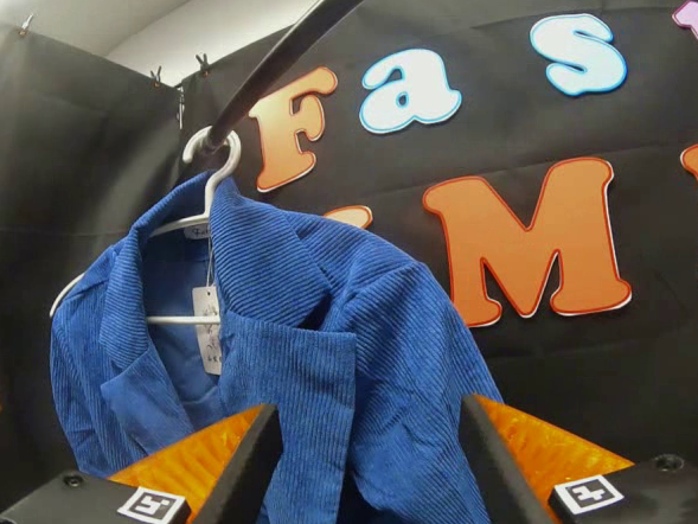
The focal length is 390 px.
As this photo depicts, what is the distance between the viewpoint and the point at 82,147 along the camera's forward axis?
845 millimetres

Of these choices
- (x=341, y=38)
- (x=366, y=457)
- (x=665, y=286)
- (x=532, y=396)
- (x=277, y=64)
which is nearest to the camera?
(x=277, y=64)

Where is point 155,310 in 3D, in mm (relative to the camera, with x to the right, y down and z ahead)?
(-192, 56, 339)

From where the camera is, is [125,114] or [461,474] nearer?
[461,474]

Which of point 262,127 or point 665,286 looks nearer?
point 665,286

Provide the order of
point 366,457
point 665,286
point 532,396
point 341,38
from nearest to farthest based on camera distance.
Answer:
point 366,457, point 665,286, point 532,396, point 341,38

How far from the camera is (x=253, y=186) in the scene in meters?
0.939

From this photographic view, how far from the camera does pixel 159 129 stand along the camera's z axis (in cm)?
105.6

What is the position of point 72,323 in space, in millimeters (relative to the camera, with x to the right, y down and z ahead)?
(-284, 75, 309)

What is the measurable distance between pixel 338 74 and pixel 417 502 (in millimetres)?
989

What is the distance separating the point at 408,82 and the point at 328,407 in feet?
2.609

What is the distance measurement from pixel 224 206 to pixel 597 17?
93.7cm

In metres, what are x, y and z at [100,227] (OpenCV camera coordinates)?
(-0.704, -0.101, 0.898)

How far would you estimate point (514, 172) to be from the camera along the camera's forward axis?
2.137 feet

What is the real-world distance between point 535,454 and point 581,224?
2.058ft

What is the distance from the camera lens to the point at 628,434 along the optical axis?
20.71 inches

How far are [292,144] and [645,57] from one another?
890 mm

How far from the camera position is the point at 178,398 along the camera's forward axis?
0.967 feet

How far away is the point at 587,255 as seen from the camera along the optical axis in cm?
58.1

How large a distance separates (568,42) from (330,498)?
97.6cm

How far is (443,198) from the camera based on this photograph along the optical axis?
0.714 m

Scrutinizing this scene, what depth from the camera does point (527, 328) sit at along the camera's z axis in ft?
2.078
